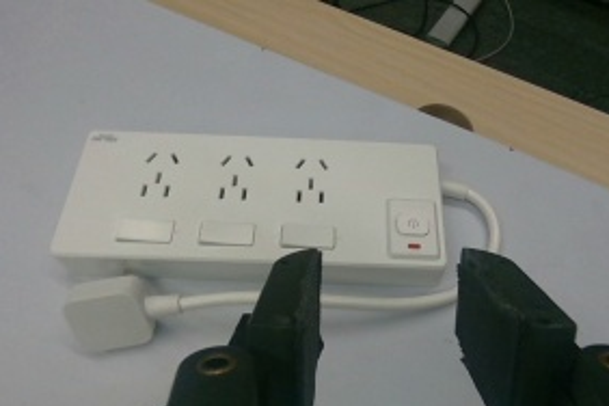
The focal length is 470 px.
- Hmm, which would you say is smaller in real life, the plug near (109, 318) or the power strip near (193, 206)?
- the plug
- From the plug, is the switch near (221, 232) down or up in the frame?
- up
- Is the switch found to the left or right of the plug in this wrist-cam image?
- right
- With respect to the image's vertical axis, is the plug displaced down or up from the power strip?
- down
